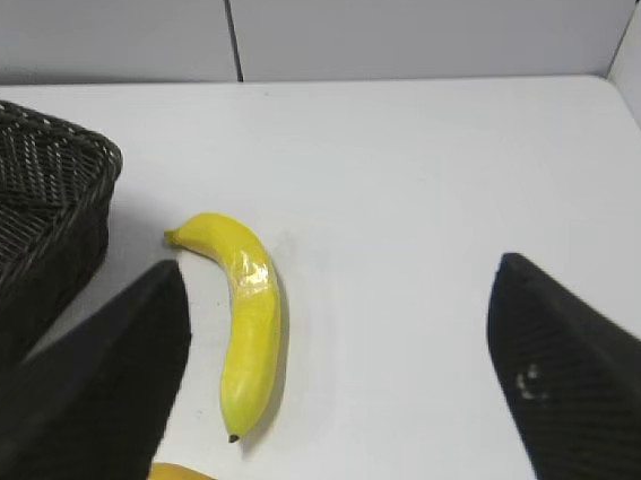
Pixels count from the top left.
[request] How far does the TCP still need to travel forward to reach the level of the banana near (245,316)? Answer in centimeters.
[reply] 19.3
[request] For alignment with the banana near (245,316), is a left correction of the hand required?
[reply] yes
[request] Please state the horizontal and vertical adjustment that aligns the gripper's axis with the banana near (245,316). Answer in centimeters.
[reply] left 5.9 and down 15.0
